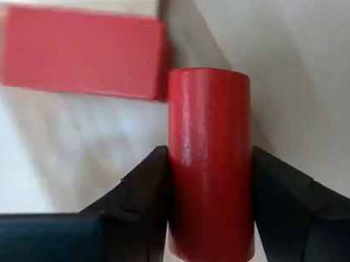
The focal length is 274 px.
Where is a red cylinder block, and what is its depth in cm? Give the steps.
Location: (209, 157)
Edges: (170, 165), (251, 164)
Size in pixels = √((251 - 170)² + (165 - 164)²) = 81 px
Actual size ≈ 2.6 cm
Depth = focal length · actual size / size in pixels = 274 · 2.6 / 81 = 8.8 cm
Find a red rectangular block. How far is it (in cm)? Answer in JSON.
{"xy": [80, 51], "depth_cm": 9.8}
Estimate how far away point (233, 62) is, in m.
0.125
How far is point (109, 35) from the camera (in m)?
0.098
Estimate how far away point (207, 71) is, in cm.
8.4
